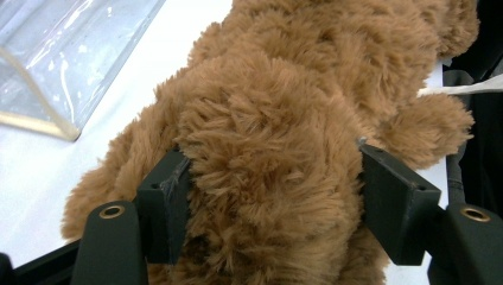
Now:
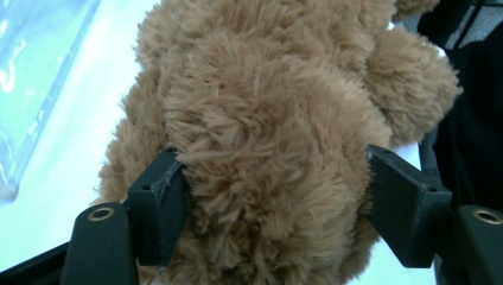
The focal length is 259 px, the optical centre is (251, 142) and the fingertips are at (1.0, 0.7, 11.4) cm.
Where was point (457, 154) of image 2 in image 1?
[483, 172]
